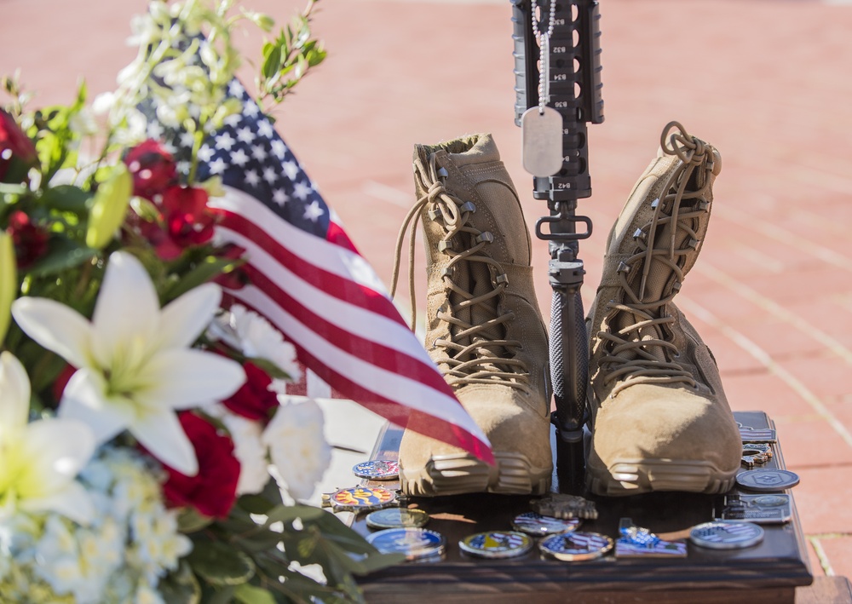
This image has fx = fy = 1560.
please estimate depth for the red carnation at (210, 473)
=> ~832 mm
How much distance separates the camera from the challenge coin at (409, 543)?
=> ~1002 mm
Report the point-to-point distance between the tan combat boot at (658, 342) and the american flag at (319, 282).
=> ~276 mm
At what distance from the camera does the tan combat boot at (658, 342) appear?
=> ~1122 mm
Checking: how far is point (12, 480) from my camera right now?
=> ~789 mm
How far is the coin with flag design at (576, 546) from where the picture was taken?
=> ~986 mm
Under 840 mm from the camera, the dog tag at (542, 140)? (yes/no)
=> No
